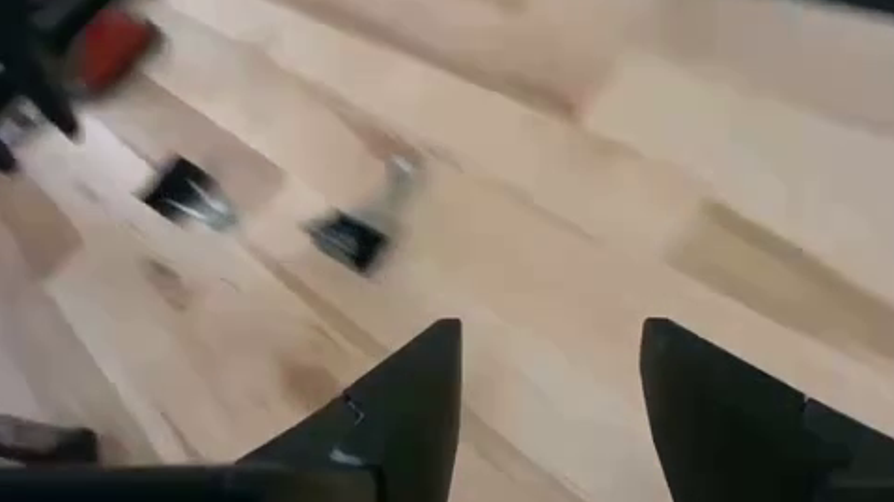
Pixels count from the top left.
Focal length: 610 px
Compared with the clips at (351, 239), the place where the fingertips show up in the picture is lower.
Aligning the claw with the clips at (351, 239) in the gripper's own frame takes 8 centimetres to the left and 4 centimetres down.
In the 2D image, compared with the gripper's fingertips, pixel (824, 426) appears lower.
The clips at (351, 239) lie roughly 19 centimetres from the fingertips.
